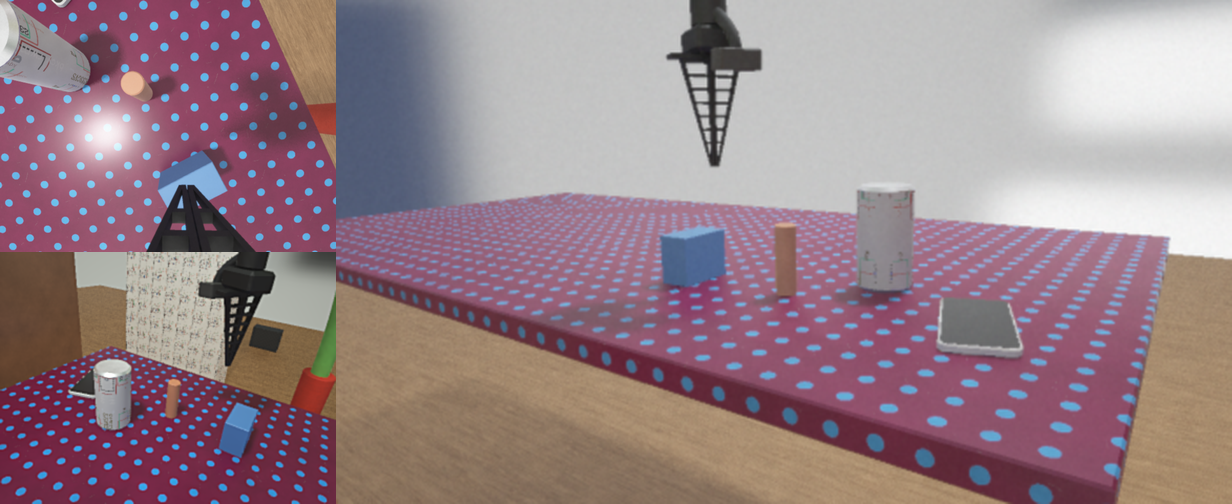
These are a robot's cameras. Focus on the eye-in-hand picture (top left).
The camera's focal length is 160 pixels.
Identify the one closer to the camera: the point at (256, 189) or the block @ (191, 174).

The block @ (191, 174).

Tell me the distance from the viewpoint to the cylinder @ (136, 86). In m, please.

~0.164 m.

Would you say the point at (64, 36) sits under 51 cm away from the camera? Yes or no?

Yes.

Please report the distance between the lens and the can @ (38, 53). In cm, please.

~14.7 cm.

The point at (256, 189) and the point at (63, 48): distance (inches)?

~13.1 in.

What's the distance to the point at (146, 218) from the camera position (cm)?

~26.0 cm.

